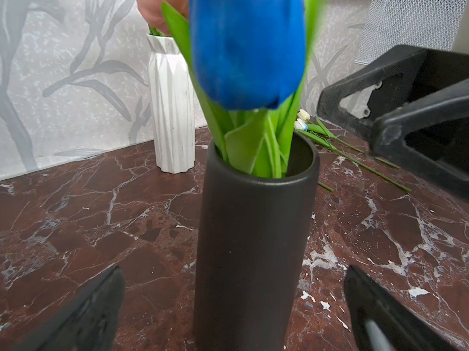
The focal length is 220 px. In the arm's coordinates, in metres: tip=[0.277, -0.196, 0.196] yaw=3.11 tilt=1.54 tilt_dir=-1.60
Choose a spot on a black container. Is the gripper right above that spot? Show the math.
Black container: pixel (255, 211)
Spot straight below the gripper: below the picture
Error right in the picture: about 0.012 m
Error up in the picture: about 0.028 m
Picture right, in the arm's axes = (cos(yaw), sin(yaw)) = (cos(3.11), sin(3.11)) = (-1.000, 0.032)
Picture up, in the arm's axes = (-sin(yaw), cos(yaw)) = (-0.032, -1.000)
Move = error right * picture right + error up * picture up = 0.012 * (-1.000, 0.032) + 0.028 * (-0.032, -1.000) = (-0.013, -0.028) m
New position = tip + move = (0.277, -0.196) + (-0.013, -0.028) = (0.264, -0.224) m
Length of the move = sqrt((-0.013)^2 + (-0.028)^2) = 0.031 m
Lined up (within 0.02 m)? 0.031 >= 0.02, so no
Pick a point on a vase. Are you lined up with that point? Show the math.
Vase: pixel (169, 80)
Spot straight below the gripper: below the picture
Error right in the picture: about -0.104 m
Error up in the picture: about 0.328 m
Picture right, in the arm's axes = (cos(yaw), sin(yaw)) = (cos(3.11), sin(3.11)) = (-1.000, 0.032)
Picture up, in the arm's axes = (-sin(yaw), cos(yaw)) = (-0.032, -1.000)
Move = error right * picture right + error up * picture up = -0.104 * (-1.000, 0.032) + 0.328 * (-0.032, -1.000) = (0.094, -0.331) m
New position = tip + move = (0.277, -0.196) + (0.094, -0.331) = (0.371, -0.527) m
Length of the move = sqrt(0.094^2 + (-0.331)^2) = 0.344 m
Lined up (within 0.02 m)? 0.344 >= 0.02, so no
